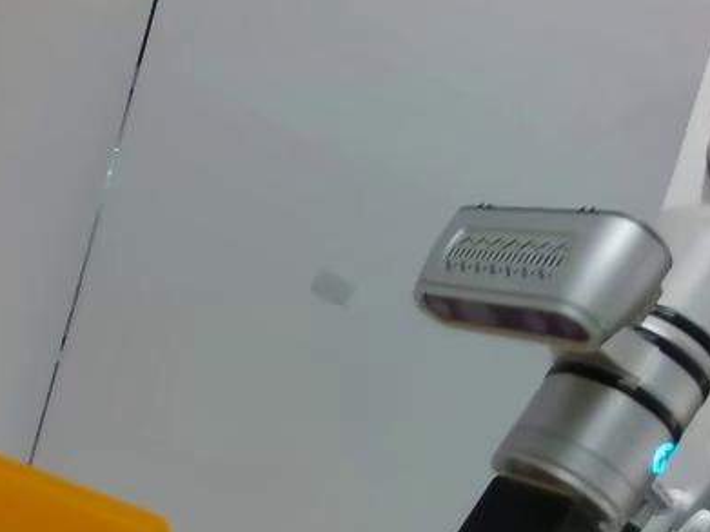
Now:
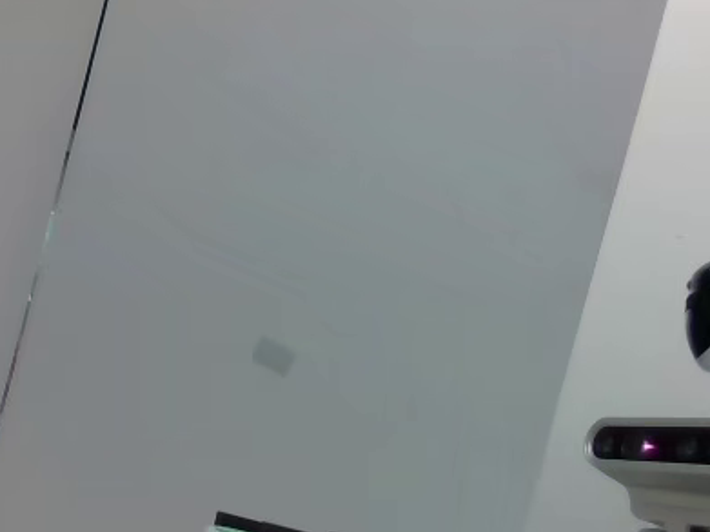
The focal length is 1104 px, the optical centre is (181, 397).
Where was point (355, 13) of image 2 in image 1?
out of view
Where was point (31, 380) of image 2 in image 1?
[95, 306]
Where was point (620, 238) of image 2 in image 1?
[694, 177]
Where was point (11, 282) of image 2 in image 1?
[77, 208]
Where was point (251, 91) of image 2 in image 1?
[320, 16]
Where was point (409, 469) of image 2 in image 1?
[469, 399]
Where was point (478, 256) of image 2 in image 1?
[547, 186]
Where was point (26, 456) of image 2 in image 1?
[89, 381]
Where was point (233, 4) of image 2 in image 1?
out of view
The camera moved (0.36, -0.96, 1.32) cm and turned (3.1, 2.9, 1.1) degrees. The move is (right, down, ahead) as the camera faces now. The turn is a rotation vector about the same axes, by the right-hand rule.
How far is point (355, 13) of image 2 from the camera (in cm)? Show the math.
In image 1: out of view, so can't triangulate
Depth: about 80.8 cm
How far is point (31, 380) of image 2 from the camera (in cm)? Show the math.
In image 1: (95, 306)
Lens distortion: small
Corrected for the turn = (95, 306) rotated by (-3.1, -2.9, -1.1) degrees = (38, 368)
Parallax in y = 368 - 380 = -12 px
Pixels from centre = 368 - 397 = -29 px
Depth = (focal length * move down - pixels from centre * move ahead) / parallax = (1104 * (-0.96) - (-29) * 1.32) / (-12) = (-1059.84 - (-38.28)) / (-12) = -1021.56 / (-12) = 85.1 cm
